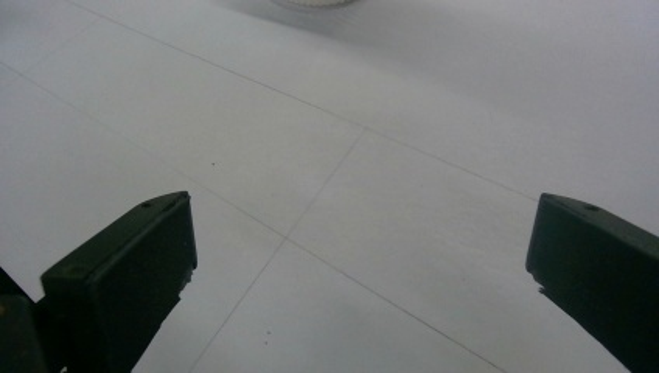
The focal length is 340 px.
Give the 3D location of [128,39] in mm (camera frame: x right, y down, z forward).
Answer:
(-188, -137, 314)

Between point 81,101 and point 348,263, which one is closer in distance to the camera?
point 348,263

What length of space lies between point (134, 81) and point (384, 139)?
0.218 meters

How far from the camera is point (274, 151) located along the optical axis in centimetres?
23.1

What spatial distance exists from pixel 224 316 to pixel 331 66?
0.194m

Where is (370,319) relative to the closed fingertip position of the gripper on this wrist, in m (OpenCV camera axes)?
(0.013, 0.062, 0.060)

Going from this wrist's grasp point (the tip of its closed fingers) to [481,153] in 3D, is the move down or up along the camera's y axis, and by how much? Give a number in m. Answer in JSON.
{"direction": "up", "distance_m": 0.027}

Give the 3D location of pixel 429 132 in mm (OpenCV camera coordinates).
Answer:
(67, -35, 224)

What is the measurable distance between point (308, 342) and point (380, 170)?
108 millimetres

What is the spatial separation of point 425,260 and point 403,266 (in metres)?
0.012

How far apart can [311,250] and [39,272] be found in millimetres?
169

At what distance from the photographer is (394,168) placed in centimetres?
21.4

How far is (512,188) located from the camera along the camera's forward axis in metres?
0.198

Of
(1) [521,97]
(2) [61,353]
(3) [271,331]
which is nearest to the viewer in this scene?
(2) [61,353]

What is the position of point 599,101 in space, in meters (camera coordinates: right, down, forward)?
(0.178, -0.056, 0.221)

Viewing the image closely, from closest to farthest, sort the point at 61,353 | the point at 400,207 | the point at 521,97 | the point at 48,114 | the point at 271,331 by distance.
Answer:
the point at 61,353 → the point at 271,331 → the point at 400,207 → the point at 521,97 → the point at 48,114

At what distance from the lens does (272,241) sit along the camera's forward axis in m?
0.199

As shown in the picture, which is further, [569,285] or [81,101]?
[81,101]

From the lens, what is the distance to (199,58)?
0.289 meters

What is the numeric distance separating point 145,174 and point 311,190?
11.9 cm

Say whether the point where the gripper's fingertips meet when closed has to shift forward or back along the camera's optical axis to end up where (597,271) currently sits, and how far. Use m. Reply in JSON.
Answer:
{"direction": "back", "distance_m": 0.040}

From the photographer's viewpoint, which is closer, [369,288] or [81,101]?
[369,288]

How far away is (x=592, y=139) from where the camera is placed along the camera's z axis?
20.8 centimetres

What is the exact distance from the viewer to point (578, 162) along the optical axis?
20.2cm

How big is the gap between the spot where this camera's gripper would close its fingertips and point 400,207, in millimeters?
94

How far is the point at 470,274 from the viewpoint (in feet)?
0.583

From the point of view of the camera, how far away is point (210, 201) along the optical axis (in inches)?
8.57
